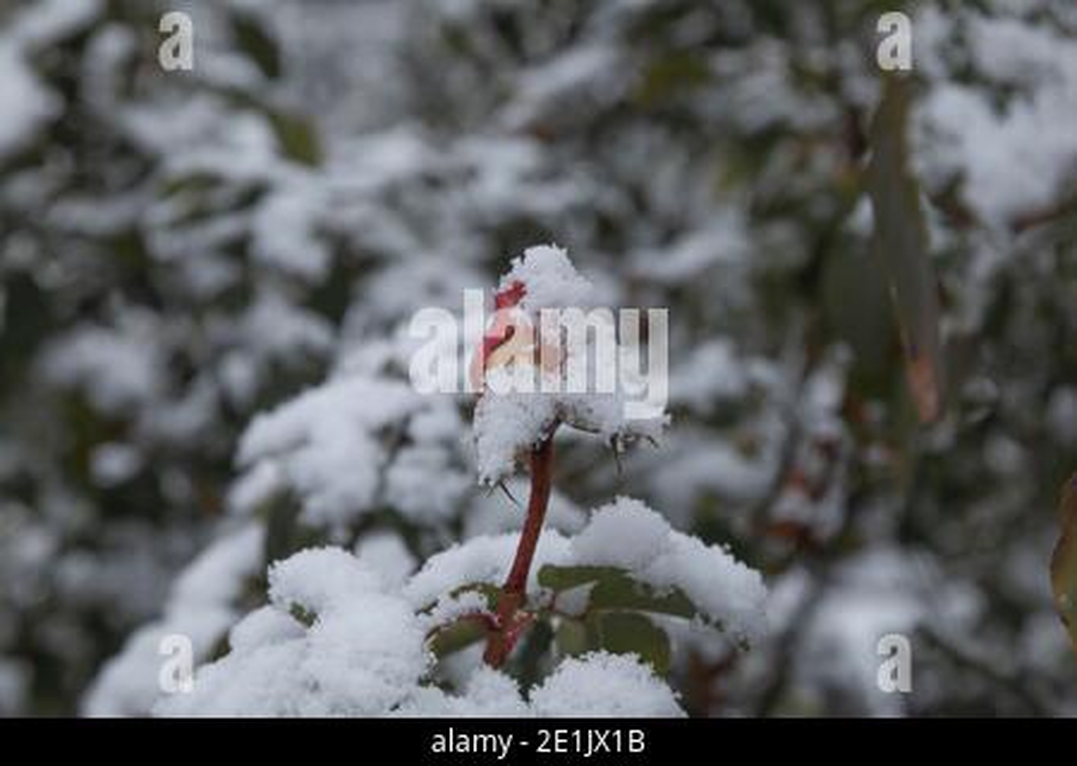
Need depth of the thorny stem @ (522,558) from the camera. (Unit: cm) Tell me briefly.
Estimated at 50.2 centimetres.
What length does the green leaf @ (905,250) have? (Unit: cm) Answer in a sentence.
It's about 9.7 centimetres long.
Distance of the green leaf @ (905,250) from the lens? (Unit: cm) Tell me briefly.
Close to 63.4 centimetres.
